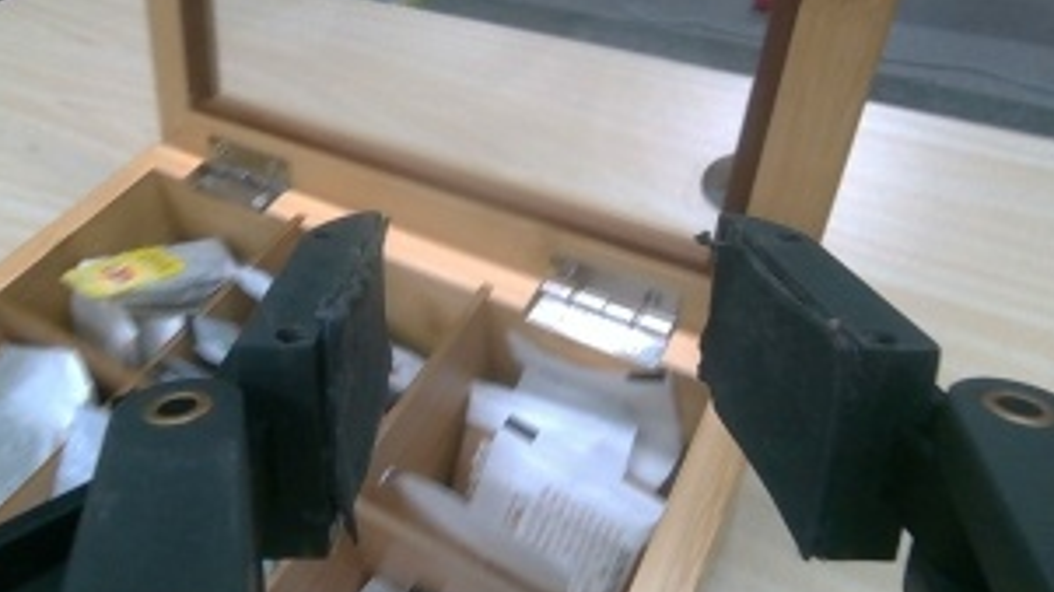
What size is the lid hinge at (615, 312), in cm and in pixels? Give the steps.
Physical size: about 3.7 cm
Edges: (544, 284), (671, 335)
Apparent size = sqrt((671 - 544)^2 + (335 - 284)^2) = 137 px
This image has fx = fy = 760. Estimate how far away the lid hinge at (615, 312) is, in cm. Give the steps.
Depth = focal length * physical size / apparent size = 760 * 3.7 / 137 = 20.5 cm
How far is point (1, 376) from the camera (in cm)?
22.5
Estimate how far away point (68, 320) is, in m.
0.25
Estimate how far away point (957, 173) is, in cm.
33.9
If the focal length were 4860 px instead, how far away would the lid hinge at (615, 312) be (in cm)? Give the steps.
Depth = focal length * physical size / apparent size = 4860 * 3.7 / 137 = 131.3 cm
